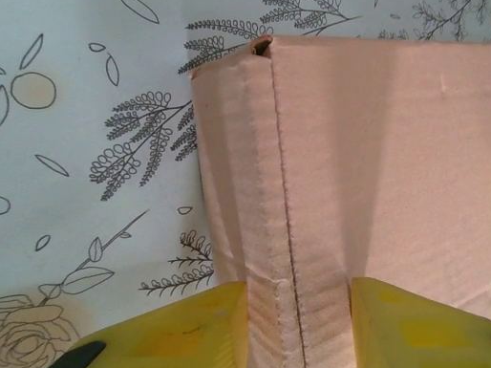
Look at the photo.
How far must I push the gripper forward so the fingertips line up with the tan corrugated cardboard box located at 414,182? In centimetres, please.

2.4 cm

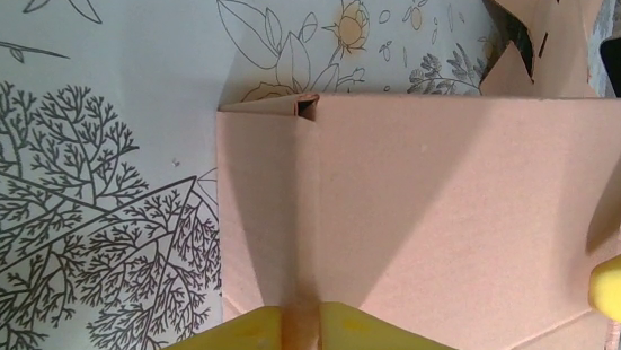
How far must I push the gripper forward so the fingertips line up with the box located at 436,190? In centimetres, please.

3.0 cm

